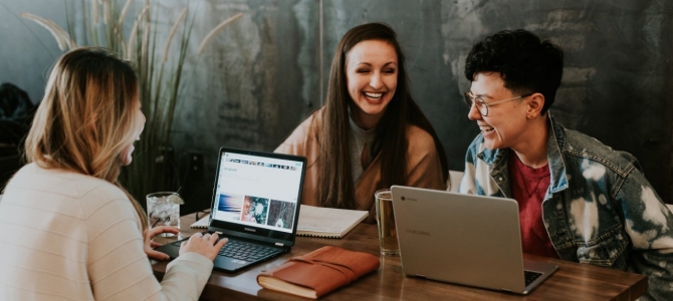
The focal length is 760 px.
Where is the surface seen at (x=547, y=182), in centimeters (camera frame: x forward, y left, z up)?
(213, -60, -9)

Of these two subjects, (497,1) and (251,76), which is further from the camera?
(251,76)

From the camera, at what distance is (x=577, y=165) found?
2.03 meters

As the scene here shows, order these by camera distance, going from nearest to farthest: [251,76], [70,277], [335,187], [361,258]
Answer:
[70,277] → [361,258] → [335,187] → [251,76]

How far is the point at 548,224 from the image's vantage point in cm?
205

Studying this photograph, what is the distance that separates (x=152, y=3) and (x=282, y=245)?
2501mm

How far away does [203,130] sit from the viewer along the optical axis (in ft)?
13.6

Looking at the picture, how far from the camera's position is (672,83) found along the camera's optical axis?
8.59ft

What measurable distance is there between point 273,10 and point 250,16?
6.1 inches

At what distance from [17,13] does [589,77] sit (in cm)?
334

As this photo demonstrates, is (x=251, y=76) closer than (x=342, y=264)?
No

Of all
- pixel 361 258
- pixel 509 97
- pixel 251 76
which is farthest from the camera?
pixel 251 76

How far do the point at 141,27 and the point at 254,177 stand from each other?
6.52 feet

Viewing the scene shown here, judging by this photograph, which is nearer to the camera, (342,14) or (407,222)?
(407,222)

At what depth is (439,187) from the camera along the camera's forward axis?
2713mm

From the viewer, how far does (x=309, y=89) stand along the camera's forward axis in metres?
3.66

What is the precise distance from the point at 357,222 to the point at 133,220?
786 mm

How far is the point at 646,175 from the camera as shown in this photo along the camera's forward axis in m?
2.75

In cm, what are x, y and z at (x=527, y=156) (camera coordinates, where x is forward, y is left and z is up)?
(218, -55, -2)

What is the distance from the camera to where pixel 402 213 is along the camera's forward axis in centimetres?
174

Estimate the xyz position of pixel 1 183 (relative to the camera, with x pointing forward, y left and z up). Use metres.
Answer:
(3.78, 1.67, -0.16)

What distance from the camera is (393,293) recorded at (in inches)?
64.9

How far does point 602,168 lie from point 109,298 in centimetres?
127
